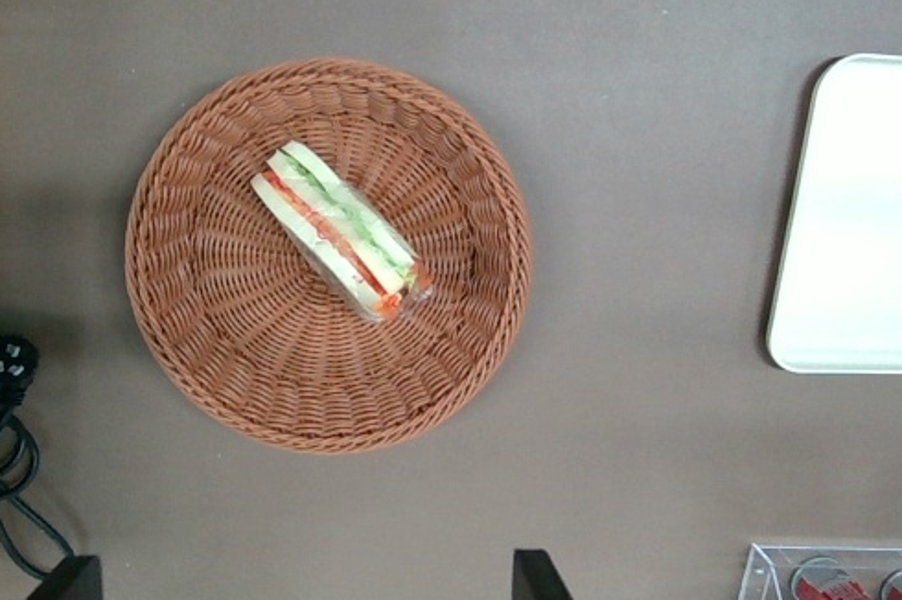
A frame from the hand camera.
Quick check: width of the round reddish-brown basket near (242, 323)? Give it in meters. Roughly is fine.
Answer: 0.29 m
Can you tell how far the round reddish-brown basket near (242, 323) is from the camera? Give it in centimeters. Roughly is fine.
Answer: 57 cm
